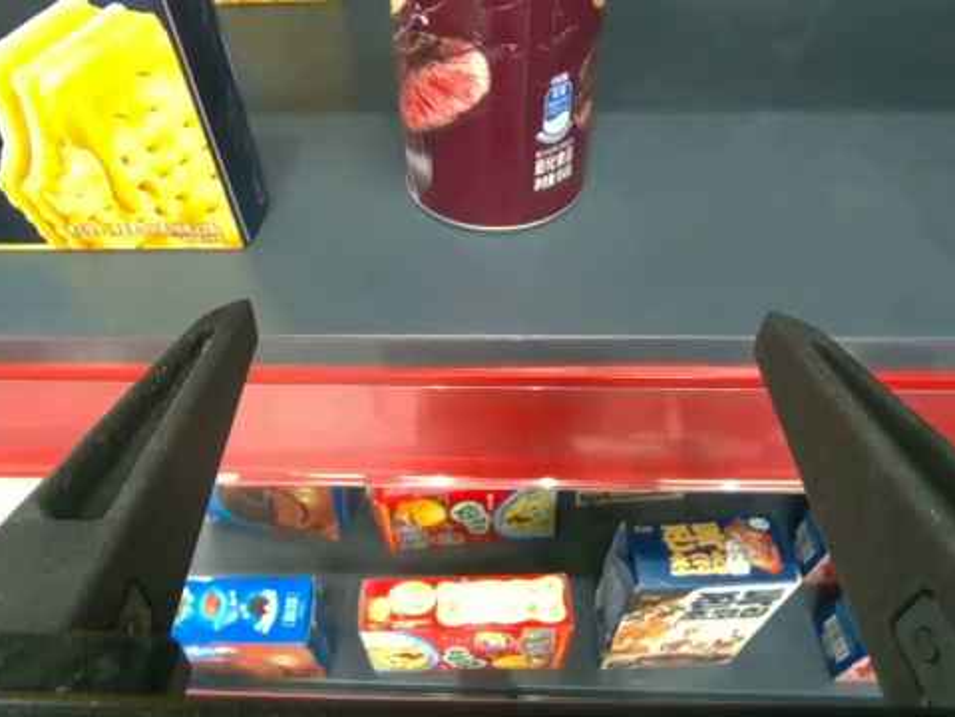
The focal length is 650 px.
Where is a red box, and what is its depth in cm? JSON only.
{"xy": [474, 620], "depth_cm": 45.5}
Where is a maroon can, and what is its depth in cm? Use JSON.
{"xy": [496, 56], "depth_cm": 18.8}
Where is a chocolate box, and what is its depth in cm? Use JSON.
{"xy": [30, 120], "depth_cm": 19.7}
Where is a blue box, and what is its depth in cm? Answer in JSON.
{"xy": [251, 630], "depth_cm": 44.6}
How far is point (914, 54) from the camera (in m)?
0.296
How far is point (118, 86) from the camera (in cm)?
19.1
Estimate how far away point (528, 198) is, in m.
0.224
